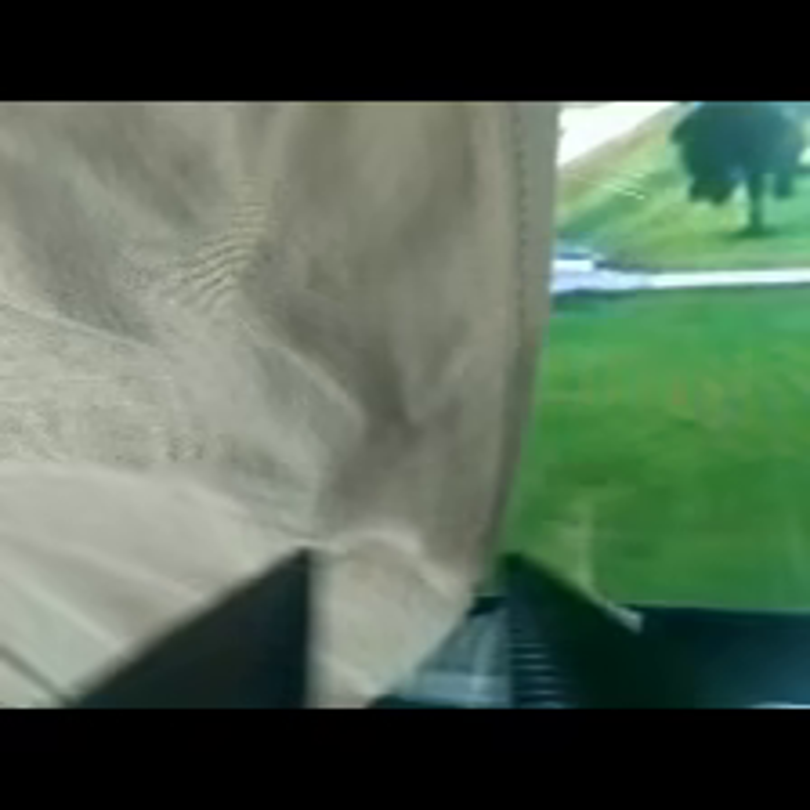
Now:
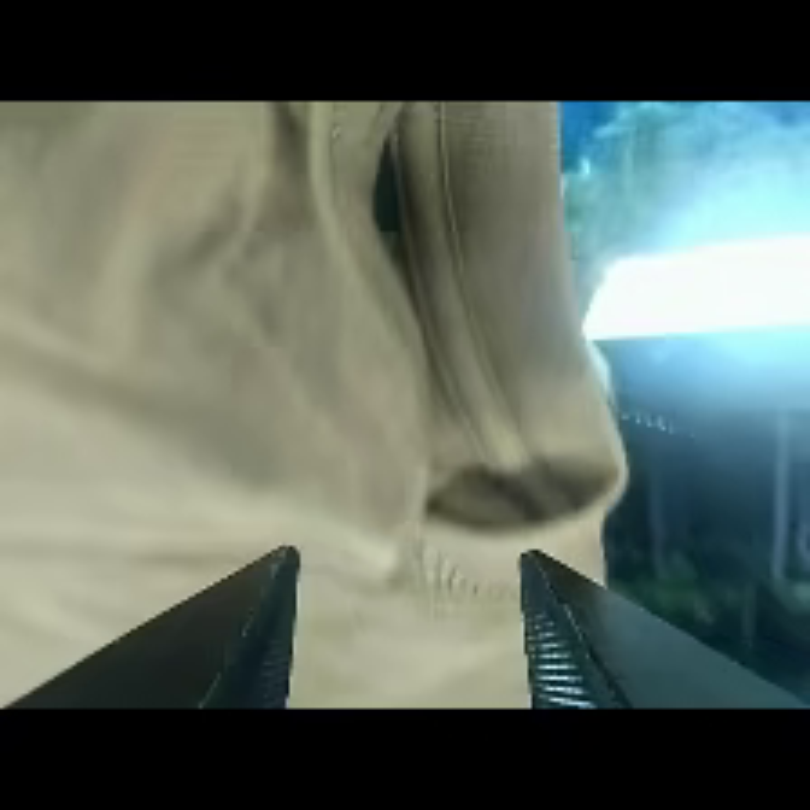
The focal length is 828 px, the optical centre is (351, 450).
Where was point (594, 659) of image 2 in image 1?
on the gripper
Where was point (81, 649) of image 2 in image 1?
[45, 497]
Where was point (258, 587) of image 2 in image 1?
on the gripper
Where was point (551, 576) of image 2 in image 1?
on the gripper
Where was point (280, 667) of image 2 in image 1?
on the gripper
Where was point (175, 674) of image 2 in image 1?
on the gripper
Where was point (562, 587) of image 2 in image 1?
on the gripper
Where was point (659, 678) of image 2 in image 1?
on the gripper
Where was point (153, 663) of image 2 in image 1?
on the gripper
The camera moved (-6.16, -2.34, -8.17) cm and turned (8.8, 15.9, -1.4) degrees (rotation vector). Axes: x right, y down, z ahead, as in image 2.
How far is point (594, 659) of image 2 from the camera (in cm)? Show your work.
Match in image 1: it moves with the camera, so can't triangulate
Estimated depth ≈ 12.3 cm
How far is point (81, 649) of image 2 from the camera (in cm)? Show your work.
Match in image 1: (45, 497)
Lens distortion: small
Corrected for the turn = (45, 497) rotated by (-8.8, -15.9, 1.4) degrees = (-269, 634)
Disparity in x = -269 - 81 = -350 px
Pixels from centre = -269 - 351 = -620 px
Depth = (focal length * move right - pixels from centre * move ahead) / disparity = (828 * (-6.16) - (-620) * (-8.17)) / (-350) = (-5100.48 - 5065.4) / (-350) = -10165.88 / (-350) = 29.0 cm
